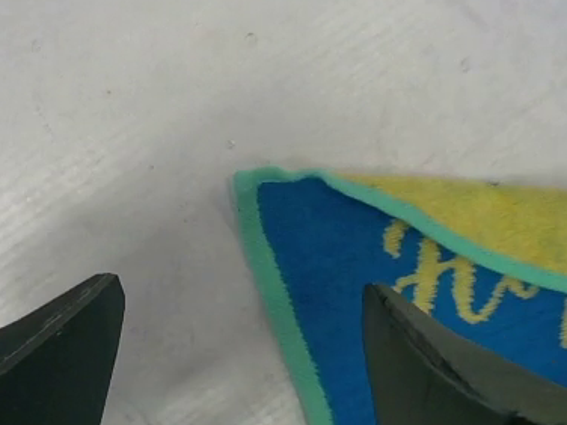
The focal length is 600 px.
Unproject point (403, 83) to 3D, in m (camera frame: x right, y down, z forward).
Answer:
(0.046, -0.050, 0.234)

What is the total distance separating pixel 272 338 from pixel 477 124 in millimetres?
119

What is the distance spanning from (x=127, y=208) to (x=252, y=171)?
0.151 ft

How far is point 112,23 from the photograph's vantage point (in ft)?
0.665

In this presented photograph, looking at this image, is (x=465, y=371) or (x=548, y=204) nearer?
(x=465, y=371)

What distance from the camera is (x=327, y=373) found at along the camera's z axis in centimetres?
21.6

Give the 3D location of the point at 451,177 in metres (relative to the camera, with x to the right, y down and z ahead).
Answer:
(0.066, -0.014, 0.237)

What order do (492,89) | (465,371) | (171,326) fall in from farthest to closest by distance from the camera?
(492,89) → (171,326) → (465,371)

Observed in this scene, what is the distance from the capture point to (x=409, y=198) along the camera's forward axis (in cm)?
21.9

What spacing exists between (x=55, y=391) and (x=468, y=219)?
0.164 metres

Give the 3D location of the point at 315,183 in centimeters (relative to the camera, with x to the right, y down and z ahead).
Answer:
(1.2, -1.1, 21.9)

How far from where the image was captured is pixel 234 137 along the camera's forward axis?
212 millimetres

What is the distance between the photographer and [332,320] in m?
0.218

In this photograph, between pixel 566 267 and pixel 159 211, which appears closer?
pixel 159 211

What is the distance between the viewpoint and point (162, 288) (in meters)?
0.201

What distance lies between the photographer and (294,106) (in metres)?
0.220

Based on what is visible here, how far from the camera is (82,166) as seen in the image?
0.196 meters

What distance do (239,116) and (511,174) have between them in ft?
0.379

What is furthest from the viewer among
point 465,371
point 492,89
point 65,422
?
point 492,89

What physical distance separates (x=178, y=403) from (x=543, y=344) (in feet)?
0.482

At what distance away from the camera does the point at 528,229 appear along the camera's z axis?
0.740 feet

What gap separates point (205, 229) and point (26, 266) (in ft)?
0.198
